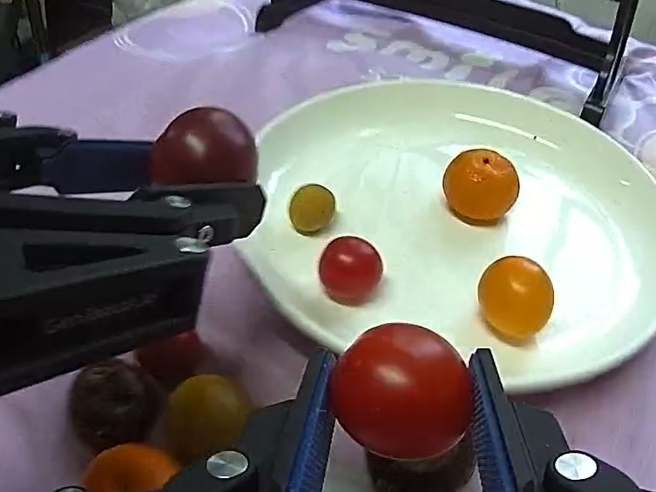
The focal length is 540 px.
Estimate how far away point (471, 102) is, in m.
0.39
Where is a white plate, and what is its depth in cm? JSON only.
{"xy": [591, 215], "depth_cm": 32.8}
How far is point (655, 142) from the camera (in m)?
0.41
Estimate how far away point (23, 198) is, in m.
0.09
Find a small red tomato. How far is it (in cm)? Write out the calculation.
Location: (348, 266)
Opposite edges: (329, 296), (368, 242)
Size in pixels = sqrt((368 - 329)**2 + (296 - 242)**2) = 67 px
Actual size ~ 3.2 cm
Depth = focal length * actual size / size in pixels = 540 * 3.2 / 67 = 25.8 cm
